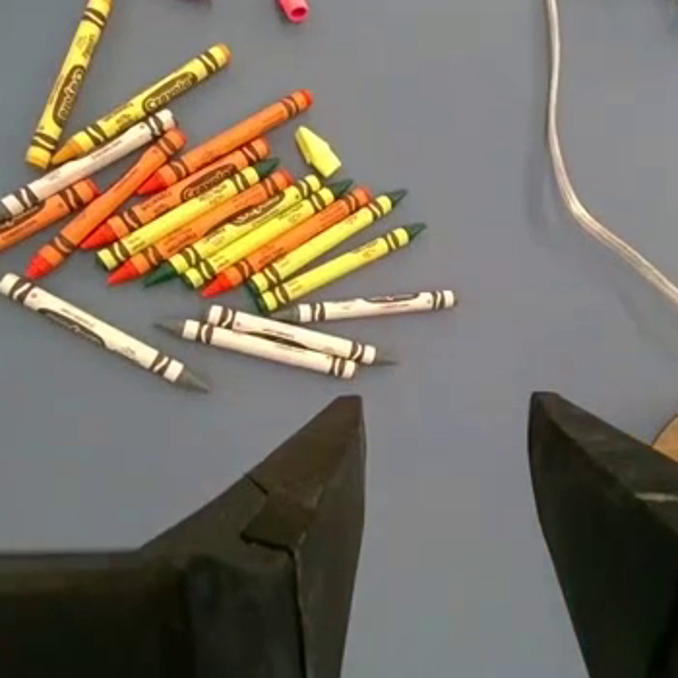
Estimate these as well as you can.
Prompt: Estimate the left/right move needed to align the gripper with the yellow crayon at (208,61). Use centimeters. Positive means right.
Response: -9

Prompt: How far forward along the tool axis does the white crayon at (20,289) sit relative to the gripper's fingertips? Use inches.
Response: 6

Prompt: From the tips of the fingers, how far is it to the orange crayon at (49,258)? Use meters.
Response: 0.21

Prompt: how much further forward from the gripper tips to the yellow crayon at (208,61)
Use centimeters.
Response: 21

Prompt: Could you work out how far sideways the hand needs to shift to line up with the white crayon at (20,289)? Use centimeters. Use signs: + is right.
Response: -16

